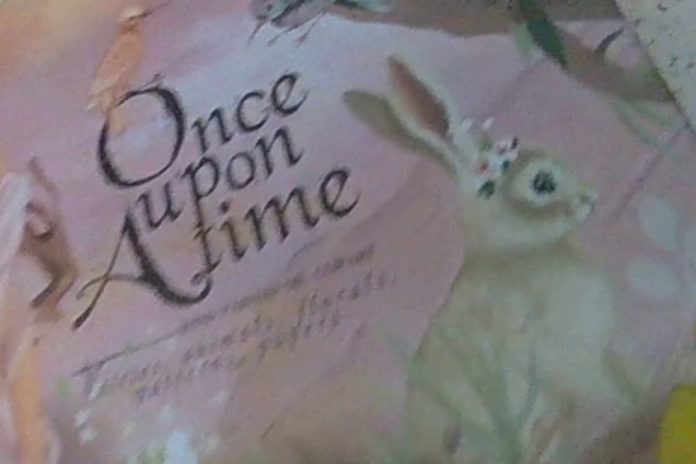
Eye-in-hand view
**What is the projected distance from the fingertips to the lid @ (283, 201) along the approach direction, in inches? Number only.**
2.7

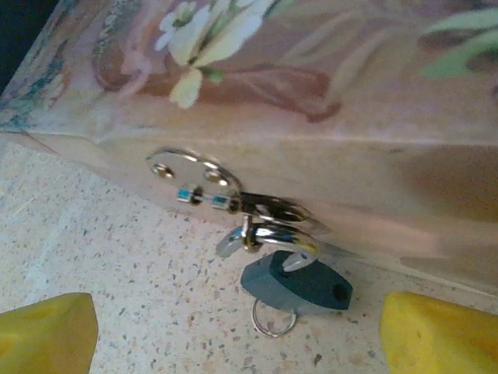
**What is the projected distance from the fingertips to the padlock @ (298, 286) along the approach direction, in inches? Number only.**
0.6

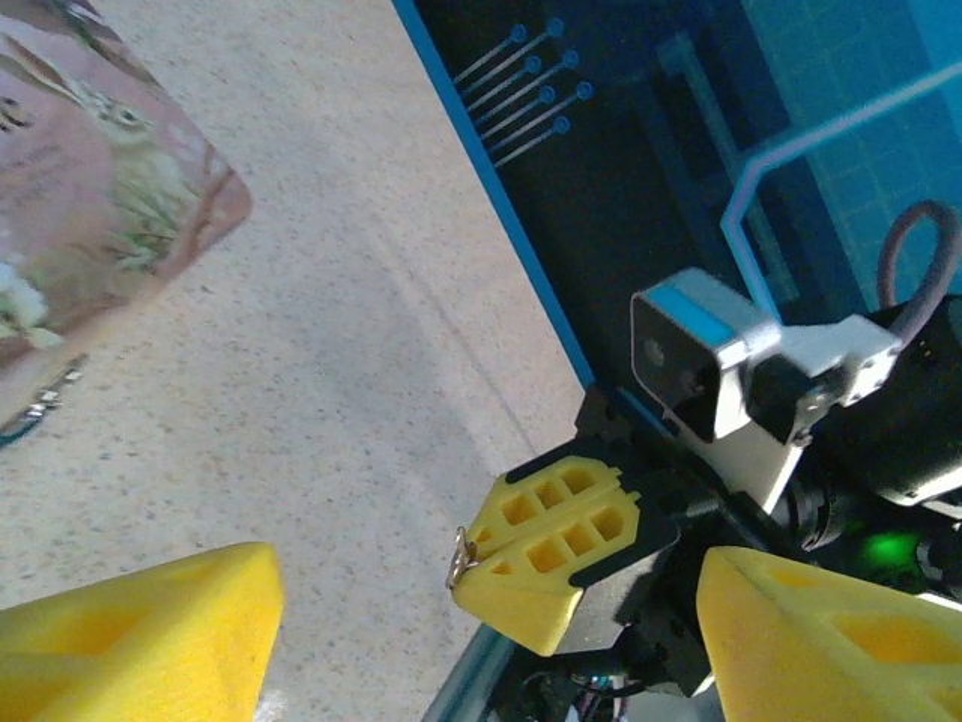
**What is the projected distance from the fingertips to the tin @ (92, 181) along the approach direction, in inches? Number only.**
6.0

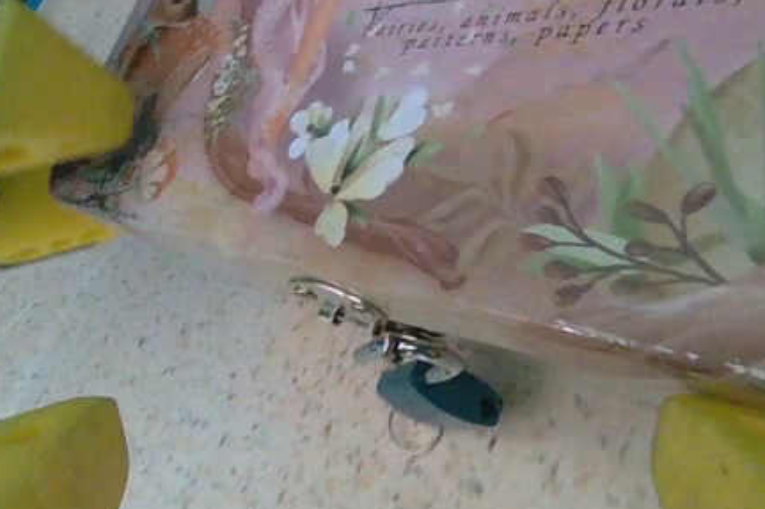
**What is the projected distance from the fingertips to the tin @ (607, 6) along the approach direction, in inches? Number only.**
1.6

